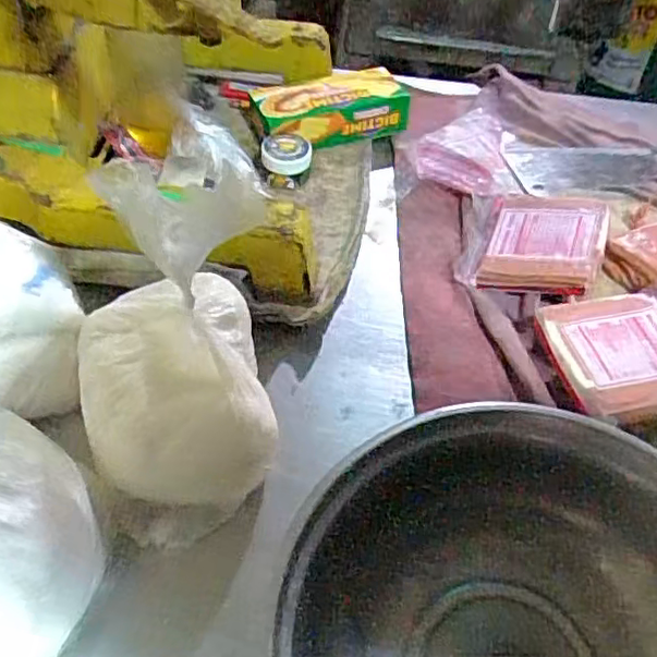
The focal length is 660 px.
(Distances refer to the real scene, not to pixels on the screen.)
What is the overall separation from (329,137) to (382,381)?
1.000ft

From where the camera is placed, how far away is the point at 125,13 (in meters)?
0.42

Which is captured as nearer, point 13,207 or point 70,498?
point 70,498

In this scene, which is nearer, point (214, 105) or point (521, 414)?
point (521, 414)

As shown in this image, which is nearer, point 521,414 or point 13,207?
point 521,414

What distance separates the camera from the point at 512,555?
1.369 ft

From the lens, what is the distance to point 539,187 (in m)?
0.70

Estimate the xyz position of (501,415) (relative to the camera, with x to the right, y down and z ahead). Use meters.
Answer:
(0.107, 0.054, 0.407)

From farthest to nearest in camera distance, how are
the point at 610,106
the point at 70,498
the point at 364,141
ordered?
the point at 610,106 > the point at 364,141 > the point at 70,498

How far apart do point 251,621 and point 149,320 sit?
0.664 ft

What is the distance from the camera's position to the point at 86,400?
0.42 m

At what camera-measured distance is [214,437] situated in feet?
1.34

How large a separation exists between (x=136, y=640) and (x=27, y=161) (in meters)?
0.38

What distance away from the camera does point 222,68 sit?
75.2 cm

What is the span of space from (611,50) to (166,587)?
2125 mm

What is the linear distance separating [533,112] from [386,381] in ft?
1.42

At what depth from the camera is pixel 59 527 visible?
33.9 centimetres

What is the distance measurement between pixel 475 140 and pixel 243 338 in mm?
405

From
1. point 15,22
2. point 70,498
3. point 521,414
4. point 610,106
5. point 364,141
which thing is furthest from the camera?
point 610,106

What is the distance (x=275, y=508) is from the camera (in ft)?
1.47

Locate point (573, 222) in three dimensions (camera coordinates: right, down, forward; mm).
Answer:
(220, -94, 593)

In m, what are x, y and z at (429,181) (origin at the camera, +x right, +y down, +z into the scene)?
(0.104, -0.151, 0.683)

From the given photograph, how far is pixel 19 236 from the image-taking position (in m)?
0.48
